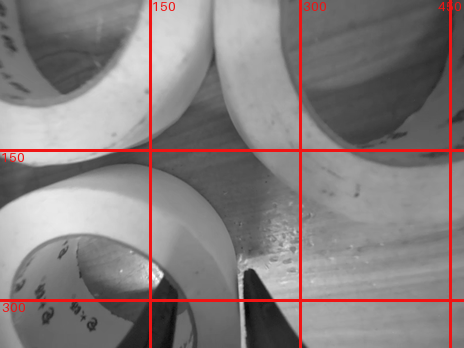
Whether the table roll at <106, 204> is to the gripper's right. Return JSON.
{"result": false}
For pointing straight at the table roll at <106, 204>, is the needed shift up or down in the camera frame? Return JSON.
{"result": "up"}
